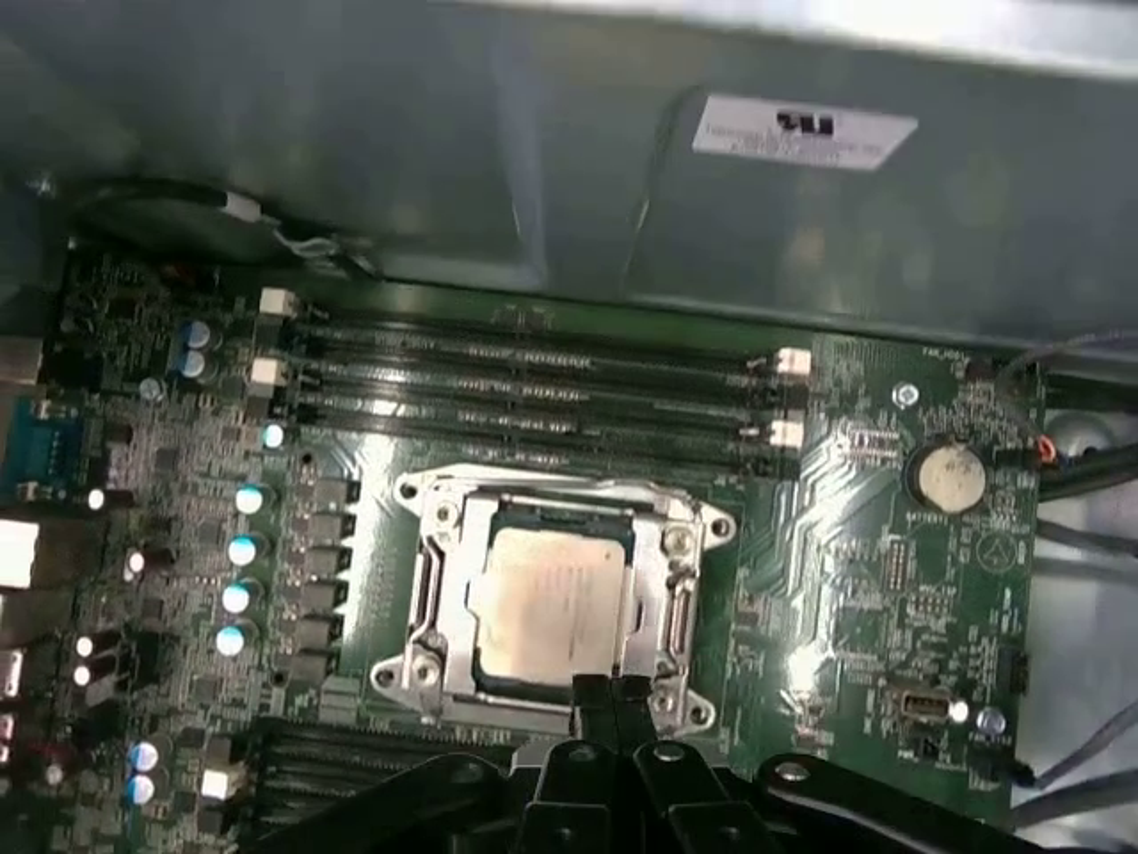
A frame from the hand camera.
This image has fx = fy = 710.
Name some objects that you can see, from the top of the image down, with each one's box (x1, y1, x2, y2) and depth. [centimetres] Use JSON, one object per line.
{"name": "green computer motherboard", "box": [5, 254, 1038, 854], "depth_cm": 21.1}
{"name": "black RAM slot", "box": [299, 311, 749, 372], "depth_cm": 21.2}
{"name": "cylindrical capacitor", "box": [181, 318, 220, 350], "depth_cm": 20.6}
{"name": "black RAM slot", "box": [306, 345, 761, 406], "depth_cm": 21.2}
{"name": "cylindrical capacitor", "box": [178, 350, 217, 383], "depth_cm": 20.5}
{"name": "cylindrical capacitor", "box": [103, 422, 133, 445], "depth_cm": 21.2}
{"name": "cylindrical capacitor", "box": [261, 422, 286, 450], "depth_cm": 20.4}
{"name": "silver CPU processor", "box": [370, 464, 736, 735], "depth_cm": 20.3}
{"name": "cylindrical capacitor", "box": [235, 484, 276, 516], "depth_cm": 20.3}
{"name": "cylindrical capacitor", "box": [87, 487, 135, 512], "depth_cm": 20.0}
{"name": "black cable", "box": [1037, 520, 1138, 557], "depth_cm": 22.3}
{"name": "cylindrical capacitor", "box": [228, 532, 270, 568], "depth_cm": 20.2}
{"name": "cylindrical capacitor", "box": [126, 546, 176, 576], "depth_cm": 19.9}
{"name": "cylindrical capacitor", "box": [220, 578, 263, 616], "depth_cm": 20.2}
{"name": "cylindrical capacitor", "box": [215, 619, 258, 658], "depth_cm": 20.2}
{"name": "cylindrical capacitor", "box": [75, 628, 123, 658], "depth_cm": 20.1}
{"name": "cylindrical capacitor", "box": [73, 655, 119, 687], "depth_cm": 19.8}
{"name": "cylindrical capacitor", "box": [128, 740, 162, 774], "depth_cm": 20.0}
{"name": "black cable", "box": [1008, 770, 1138, 829], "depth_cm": 18.3}
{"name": "cylindrical capacitor", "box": [124, 774, 156, 806], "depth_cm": 19.9}

